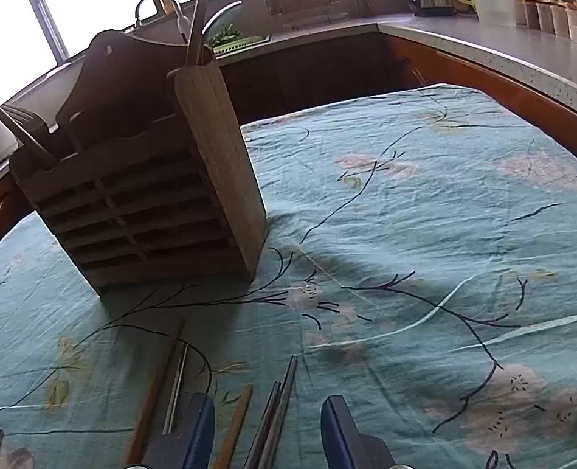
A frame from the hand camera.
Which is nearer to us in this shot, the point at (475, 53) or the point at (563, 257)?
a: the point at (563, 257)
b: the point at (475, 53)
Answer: a: the point at (563, 257)
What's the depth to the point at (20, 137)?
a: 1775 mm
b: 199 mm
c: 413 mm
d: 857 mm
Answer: b: 199 mm
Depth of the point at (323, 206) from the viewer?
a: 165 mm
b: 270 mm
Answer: b: 270 mm
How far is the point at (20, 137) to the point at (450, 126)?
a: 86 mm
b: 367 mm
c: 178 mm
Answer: b: 367 mm
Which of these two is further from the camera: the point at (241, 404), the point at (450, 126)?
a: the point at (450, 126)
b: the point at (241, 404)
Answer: a: the point at (450, 126)
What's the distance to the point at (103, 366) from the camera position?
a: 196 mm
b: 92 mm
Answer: a: 196 mm
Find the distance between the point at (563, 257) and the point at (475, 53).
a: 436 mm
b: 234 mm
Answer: a: 436 mm
